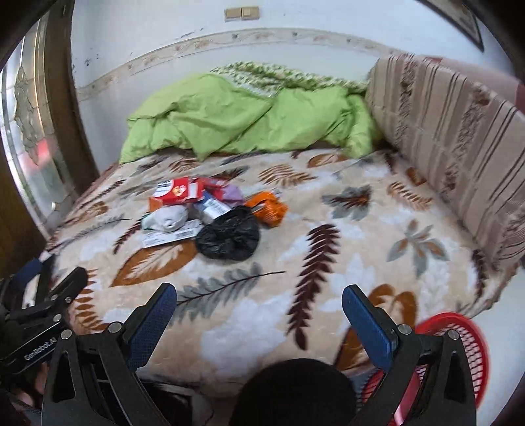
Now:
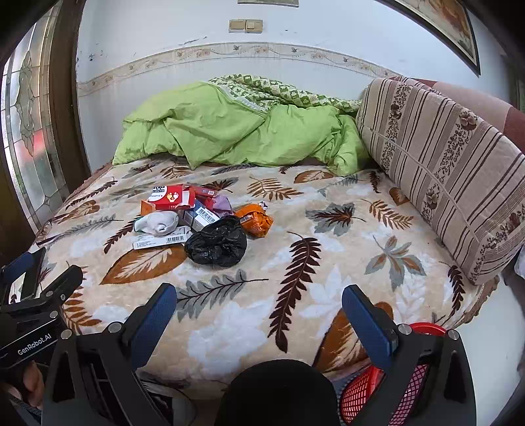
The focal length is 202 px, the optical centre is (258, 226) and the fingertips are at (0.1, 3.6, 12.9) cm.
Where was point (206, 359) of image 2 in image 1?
[220, 360]
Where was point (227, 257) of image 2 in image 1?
[240, 250]
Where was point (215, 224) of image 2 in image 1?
[225, 216]
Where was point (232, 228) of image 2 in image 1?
[243, 219]
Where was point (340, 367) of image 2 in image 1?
[363, 363]
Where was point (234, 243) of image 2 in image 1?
[246, 235]
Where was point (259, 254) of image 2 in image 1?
[274, 244]
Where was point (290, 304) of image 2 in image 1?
[309, 298]
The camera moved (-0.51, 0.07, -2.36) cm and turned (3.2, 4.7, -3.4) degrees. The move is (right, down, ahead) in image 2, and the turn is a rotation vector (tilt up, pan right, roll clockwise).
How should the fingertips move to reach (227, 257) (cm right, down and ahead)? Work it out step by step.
In image 1: (240, 250)
Lens distortion: small
With the camera's turn undone = (240, 250) rotated by (-3.2, -4.7, 3.4) degrees = (221, 260)
Disparity in x = 221 − 227 = -6 px, too small to triangulate
Depth ≈ 31.9 cm
Right of the camera ≈ -5.1 cm
Down from the camera ≈ 5.1 cm
Offset = (right, down, depth) − fingertips = (-5.1, 5.1, 31.9) − (0.1, 3.6, 12.9) = (-5.2, 1.5, 19.0) cm
Between the fingers? no
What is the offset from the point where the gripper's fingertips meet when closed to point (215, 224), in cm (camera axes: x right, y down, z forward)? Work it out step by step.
In image 1: (225, 216)
Lens distortion: small
With the camera's turn undone = (225, 216) rotated by (-3.2, -4.7, 3.4) degrees = (208, 225)
Disparity in x = 208 − 215 = -7 px, too small to triangulate
Depth ≈ 35.0 cm
Right of the camera ≈ -7.7 cm
Down from the camera ≈ -0.2 cm
Offset = (right, down, depth) − fingertips = (-7.7, -0.2, 35.0) − (0.1, 3.6, 12.9) = (-7.8, -3.8, 22.1) cm
Between the fingers? no
